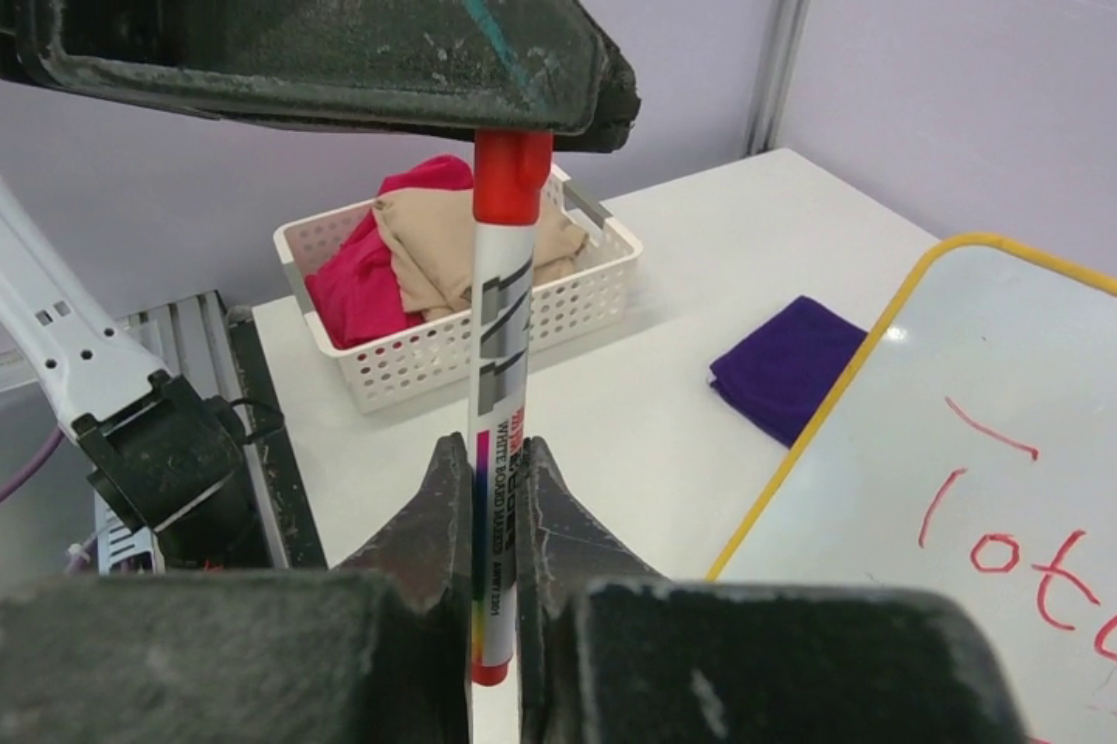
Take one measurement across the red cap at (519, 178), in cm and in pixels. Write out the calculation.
True size ≈ 1.0 cm
Edges: (475, 176), (544, 180)
Apparent size = √((544 − 475)² + (180 − 176)²) = 69 px
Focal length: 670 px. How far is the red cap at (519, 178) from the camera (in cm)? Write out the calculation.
Distance = focal length × true size / apparent size = 670 × 1.0 / 69 = 9.7 cm
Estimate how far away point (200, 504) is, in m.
0.434
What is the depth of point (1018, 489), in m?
0.302
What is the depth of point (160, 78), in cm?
7.9
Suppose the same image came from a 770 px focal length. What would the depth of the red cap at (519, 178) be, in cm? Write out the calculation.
Distance = focal length × true size / apparent size = 770 × 1.0 / 69 = 11.2 cm
